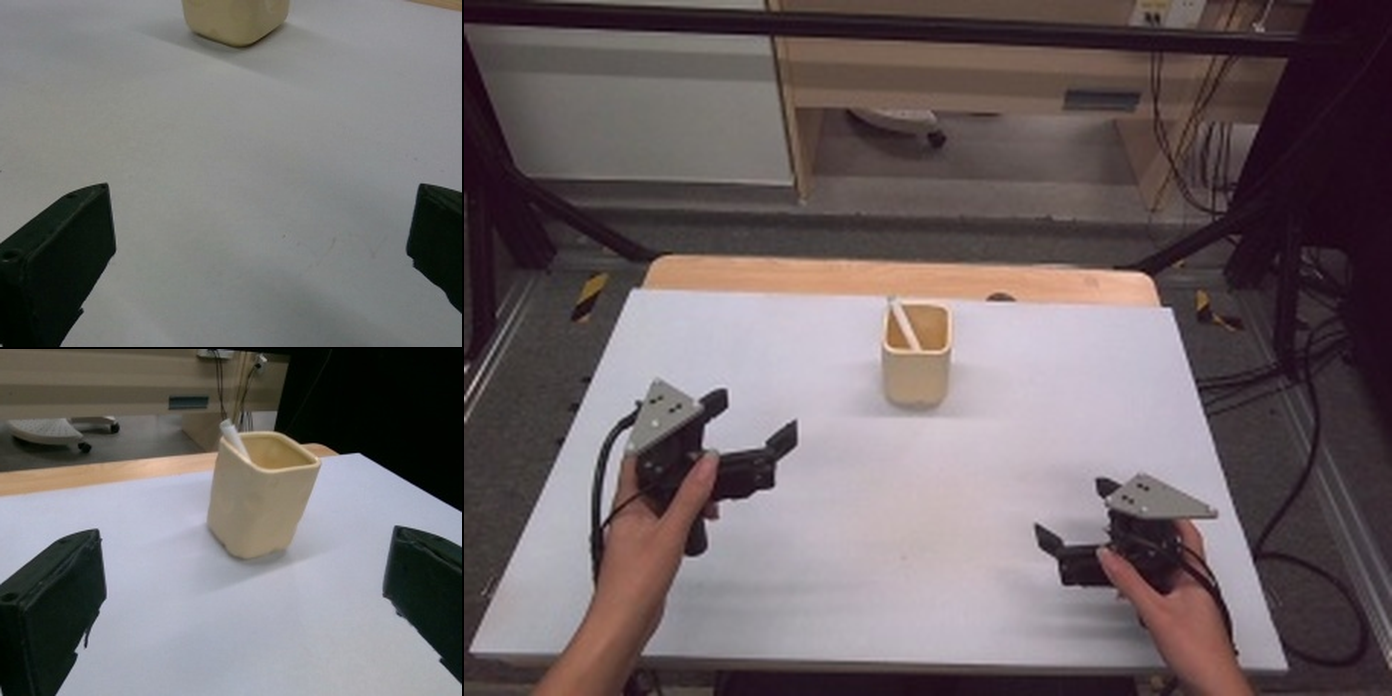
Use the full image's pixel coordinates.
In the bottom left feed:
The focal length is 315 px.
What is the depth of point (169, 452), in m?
1.886
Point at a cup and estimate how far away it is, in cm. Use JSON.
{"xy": [263, 496], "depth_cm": 27.7}
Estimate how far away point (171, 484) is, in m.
0.432
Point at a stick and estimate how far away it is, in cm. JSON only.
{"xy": [233, 437], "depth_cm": 30.2}
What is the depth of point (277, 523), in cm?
30.8
